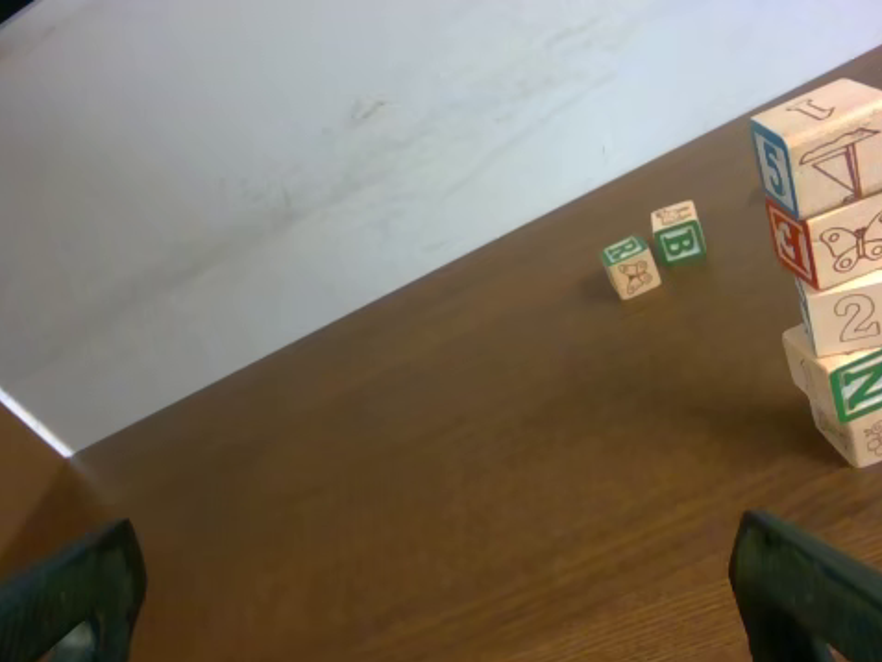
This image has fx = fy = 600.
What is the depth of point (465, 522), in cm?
33.4
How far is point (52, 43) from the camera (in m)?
0.508
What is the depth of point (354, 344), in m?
0.585
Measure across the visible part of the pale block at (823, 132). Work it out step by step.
Actual size ≈ 3.9 cm
Edge pixels: (809, 93), (850, 202)
Size in the image = √((850 - 809)² + (202 - 93)²) = 116 px
